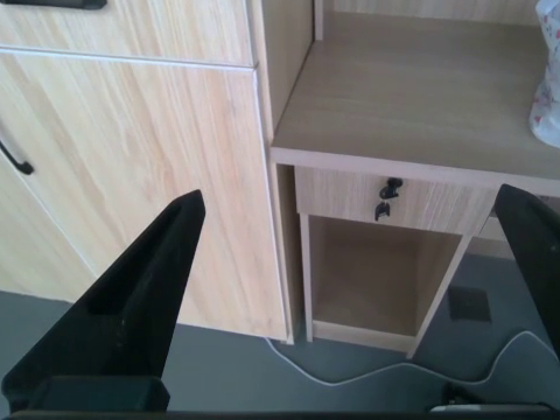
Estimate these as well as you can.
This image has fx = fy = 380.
Q: Along the viewing direction, how far away is the small drawer near <396, 204>? (Unit: centimetres) No need to be exact.
A: approximately 55 centimetres
Q: Identify the one closer to the camera: the spot at <355, 233> or the spot at <530, 141>.
A: the spot at <530, 141>
Q: From where this photo was taken, how far away is the spot at <401, 131>? (Unit: centimetres) No need to be exact.
A: approximately 53 centimetres
Q: The spot at <287, 345> — depth? (Unit: centimetres) No need to be exact.
A: approximately 103 centimetres
Q: Distance of the spot at <222, 328> from the lens? (Unit: centimetres) No need to be exact.
A: approximately 97 centimetres
Q: Now determine: the spot at <254, 334> or the spot at <417, 159>, which is farther from the camera?
A: the spot at <254, 334>
Q: What's the as-the-crow-flies distance from the small drawer near <396, 204> to the spot at <287, 345>? (Unit: centimetres) No need to be exact.
A: approximately 63 centimetres
